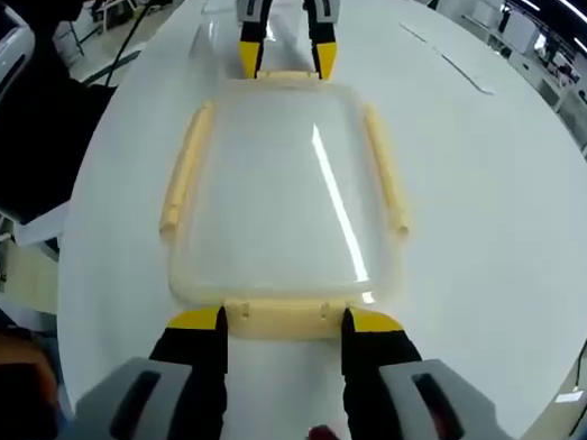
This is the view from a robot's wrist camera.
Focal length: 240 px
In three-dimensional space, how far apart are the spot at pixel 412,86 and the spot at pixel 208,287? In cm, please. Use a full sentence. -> The Euclidean distance from the spot at pixel 412,86 to the spot at pixel 208,287 measures 30.8 centimeters.
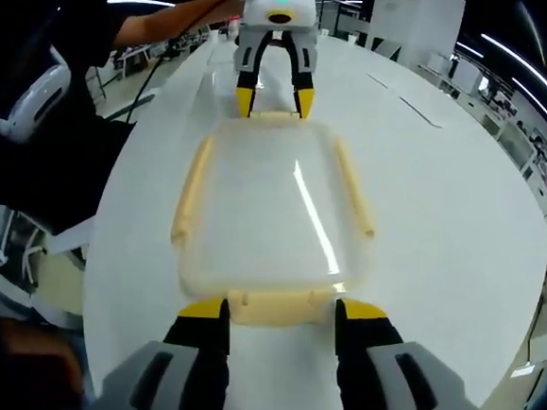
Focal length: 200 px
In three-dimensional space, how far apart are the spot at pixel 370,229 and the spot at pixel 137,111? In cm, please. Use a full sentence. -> The Euclidean distance from the spot at pixel 370,229 to the spot at pixel 137,111 measures 73.9 centimeters.
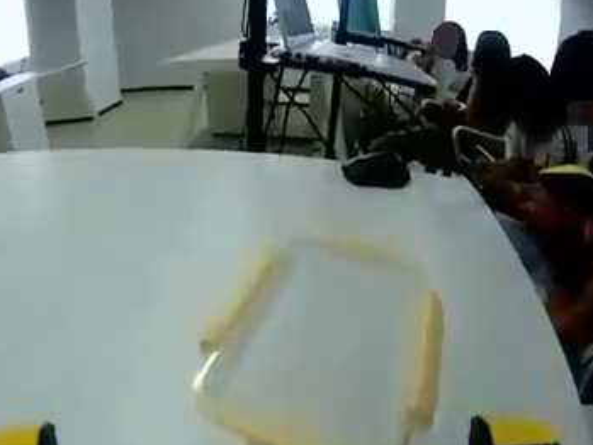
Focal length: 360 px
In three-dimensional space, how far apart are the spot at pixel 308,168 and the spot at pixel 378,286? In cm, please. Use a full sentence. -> The Euclidean distance from the spot at pixel 308,168 to the spot at pixel 378,286 measures 24.7 centimeters.
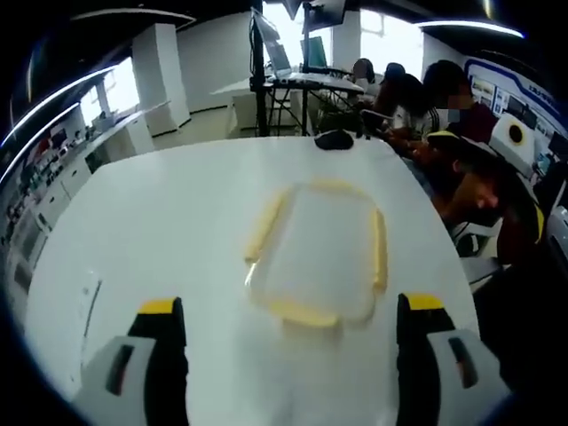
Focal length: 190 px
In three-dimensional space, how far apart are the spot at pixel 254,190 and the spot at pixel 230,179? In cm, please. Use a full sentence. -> The Euclidean distance from the spot at pixel 254,190 to the spot at pixel 230,179 measures 6.4 centimeters.
